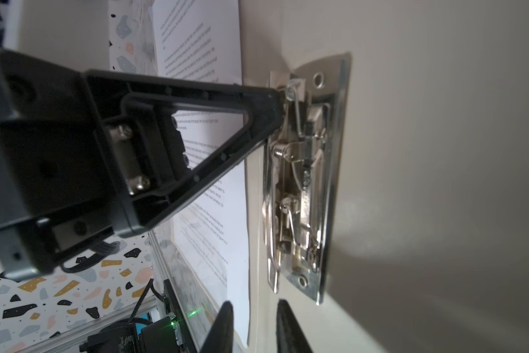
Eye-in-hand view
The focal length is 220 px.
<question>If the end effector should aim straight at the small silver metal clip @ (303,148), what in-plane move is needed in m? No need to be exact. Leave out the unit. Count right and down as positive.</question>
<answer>[0.02, -0.06]</answer>
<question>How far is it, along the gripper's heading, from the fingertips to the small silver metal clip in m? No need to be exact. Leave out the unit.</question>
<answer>0.03</answer>
